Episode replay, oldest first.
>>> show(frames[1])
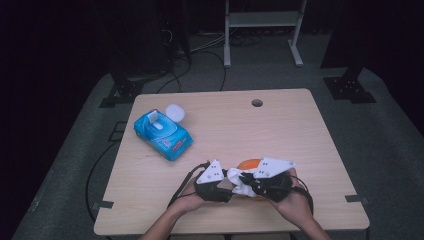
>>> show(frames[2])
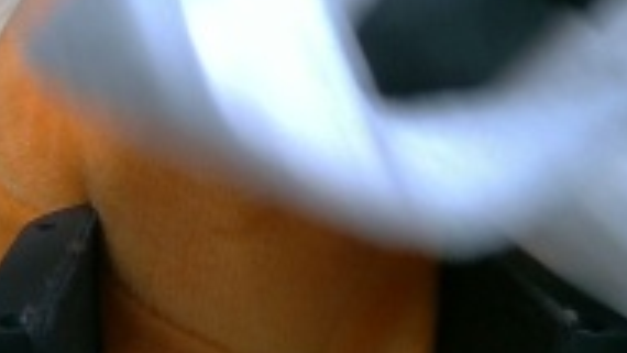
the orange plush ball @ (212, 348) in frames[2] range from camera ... 8.8 centimetres
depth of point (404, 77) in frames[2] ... 7.4 centimetres
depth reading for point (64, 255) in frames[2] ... 7.8 centimetres
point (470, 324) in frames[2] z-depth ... 8.9 centimetres
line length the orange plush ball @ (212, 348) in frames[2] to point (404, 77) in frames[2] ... 4.0 centimetres
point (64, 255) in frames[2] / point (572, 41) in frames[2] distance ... 5.9 centimetres
